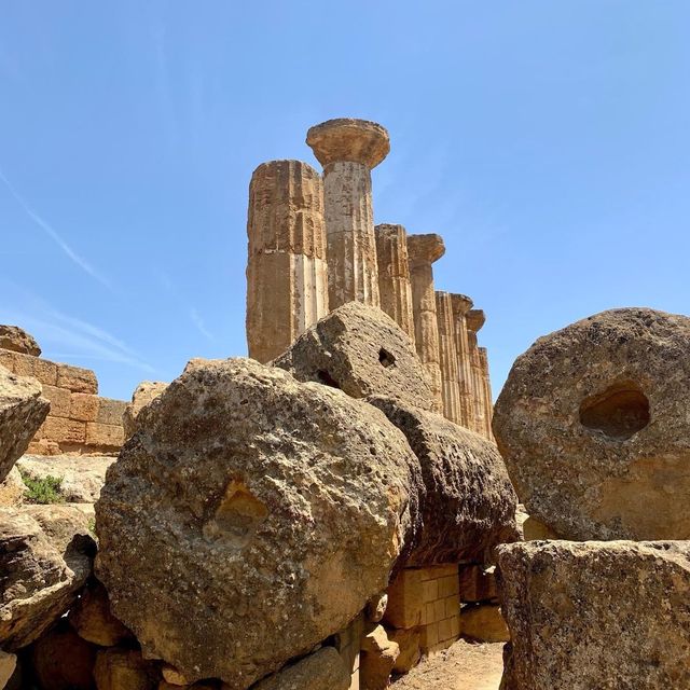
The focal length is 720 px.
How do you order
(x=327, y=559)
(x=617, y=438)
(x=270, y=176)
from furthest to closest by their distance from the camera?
(x=270, y=176)
(x=617, y=438)
(x=327, y=559)

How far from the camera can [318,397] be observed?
3049 millimetres

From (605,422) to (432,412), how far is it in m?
1.30

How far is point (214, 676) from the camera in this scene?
2.78 m

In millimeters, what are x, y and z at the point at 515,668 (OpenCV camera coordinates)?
(621, 1177, 2605)

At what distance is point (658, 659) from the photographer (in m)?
2.33

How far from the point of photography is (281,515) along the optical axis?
2826mm

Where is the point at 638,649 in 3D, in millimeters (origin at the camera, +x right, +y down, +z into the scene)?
(963, 999, 2352)

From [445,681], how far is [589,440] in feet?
5.46

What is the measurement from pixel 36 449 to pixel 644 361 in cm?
806

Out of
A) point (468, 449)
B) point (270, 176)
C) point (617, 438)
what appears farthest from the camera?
point (270, 176)

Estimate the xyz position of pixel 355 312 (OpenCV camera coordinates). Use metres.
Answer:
(0.07, -0.23, 5.03)

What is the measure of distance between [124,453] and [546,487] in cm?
214

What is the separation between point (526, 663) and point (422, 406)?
2.81 metres

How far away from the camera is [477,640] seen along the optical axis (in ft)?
16.6

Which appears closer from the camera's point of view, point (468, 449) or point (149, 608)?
point (149, 608)

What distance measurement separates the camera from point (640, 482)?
3.60 metres

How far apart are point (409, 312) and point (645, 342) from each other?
30.8 feet

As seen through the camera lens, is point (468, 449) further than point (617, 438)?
Yes

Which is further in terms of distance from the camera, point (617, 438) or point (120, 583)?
point (617, 438)

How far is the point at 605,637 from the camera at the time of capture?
7.86 feet

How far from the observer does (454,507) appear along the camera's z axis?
162 inches

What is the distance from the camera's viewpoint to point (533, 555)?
8.46 feet
